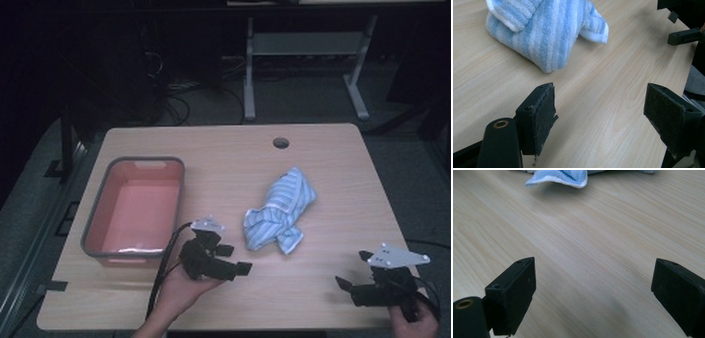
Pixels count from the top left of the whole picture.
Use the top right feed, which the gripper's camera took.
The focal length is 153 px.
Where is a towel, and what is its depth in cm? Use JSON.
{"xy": [543, 31], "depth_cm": 14.3}
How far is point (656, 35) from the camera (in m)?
0.308
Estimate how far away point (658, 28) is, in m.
0.324
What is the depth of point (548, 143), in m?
0.138
